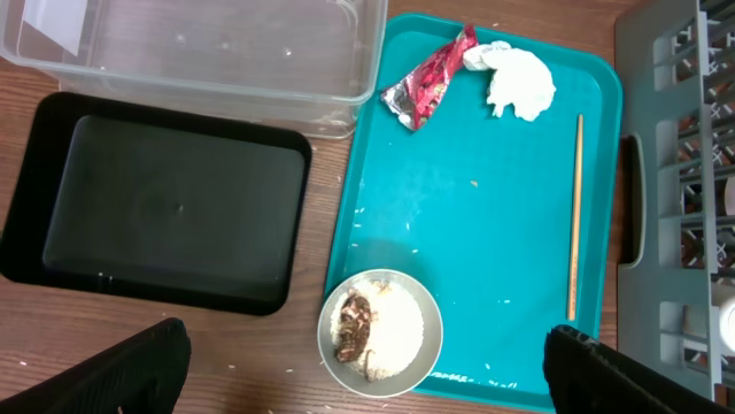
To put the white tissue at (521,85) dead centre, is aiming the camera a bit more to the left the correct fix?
no
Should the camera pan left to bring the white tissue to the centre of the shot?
no
